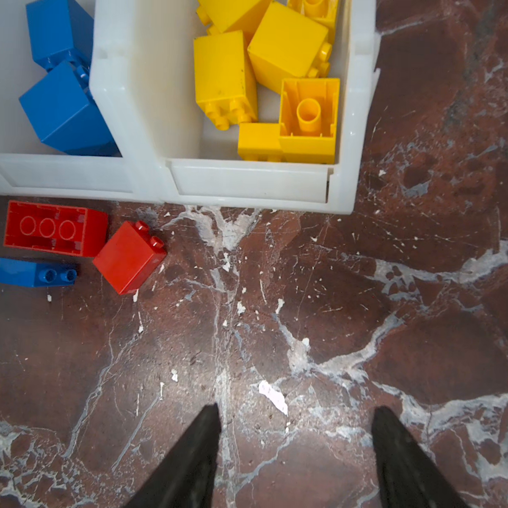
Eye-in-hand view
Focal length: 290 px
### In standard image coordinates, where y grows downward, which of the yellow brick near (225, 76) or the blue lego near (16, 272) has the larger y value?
the blue lego

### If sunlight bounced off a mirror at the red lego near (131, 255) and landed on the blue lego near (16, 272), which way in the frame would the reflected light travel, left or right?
left

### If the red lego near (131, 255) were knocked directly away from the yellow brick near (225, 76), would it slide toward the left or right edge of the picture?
left

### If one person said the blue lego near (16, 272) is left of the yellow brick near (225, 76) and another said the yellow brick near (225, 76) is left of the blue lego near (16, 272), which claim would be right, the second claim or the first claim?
the first claim

